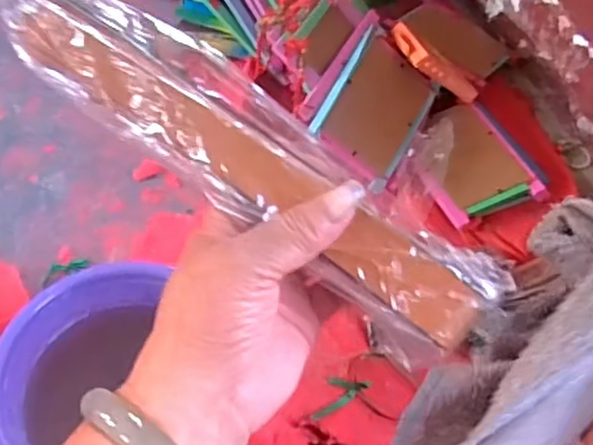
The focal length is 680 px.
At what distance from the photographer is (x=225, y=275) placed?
0.888 feet

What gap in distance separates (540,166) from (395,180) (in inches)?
10.18

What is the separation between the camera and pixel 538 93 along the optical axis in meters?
1.295

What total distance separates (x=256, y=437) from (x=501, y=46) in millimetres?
895

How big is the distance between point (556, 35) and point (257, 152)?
108.3 centimetres

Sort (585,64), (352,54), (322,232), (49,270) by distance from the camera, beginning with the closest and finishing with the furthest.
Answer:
(322,232), (49,270), (352,54), (585,64)

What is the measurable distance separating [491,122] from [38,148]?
0.742 metres

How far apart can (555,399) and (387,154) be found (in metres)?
0.859

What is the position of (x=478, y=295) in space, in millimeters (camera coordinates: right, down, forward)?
(75, 30, 285)

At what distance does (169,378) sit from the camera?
0.264m

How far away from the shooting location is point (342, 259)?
11.62 inches

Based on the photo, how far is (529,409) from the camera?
27.3cm

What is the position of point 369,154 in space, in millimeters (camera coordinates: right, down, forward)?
(116, -109, 1105)

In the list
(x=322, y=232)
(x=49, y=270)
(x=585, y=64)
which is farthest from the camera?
(x=585, y=64)

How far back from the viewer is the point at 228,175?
300 millimetres

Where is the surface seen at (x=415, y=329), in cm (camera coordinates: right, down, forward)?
(4.9, 4.5, 28.8)

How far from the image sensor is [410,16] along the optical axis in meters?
1.400

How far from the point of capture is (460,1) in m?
1.422

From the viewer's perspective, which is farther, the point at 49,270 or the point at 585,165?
the point at 585,165

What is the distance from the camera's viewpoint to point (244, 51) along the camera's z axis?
123.4cm

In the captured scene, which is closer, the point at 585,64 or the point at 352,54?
the point at 352,54

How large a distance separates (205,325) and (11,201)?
2.739ft

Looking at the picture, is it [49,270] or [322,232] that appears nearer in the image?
[322,232]
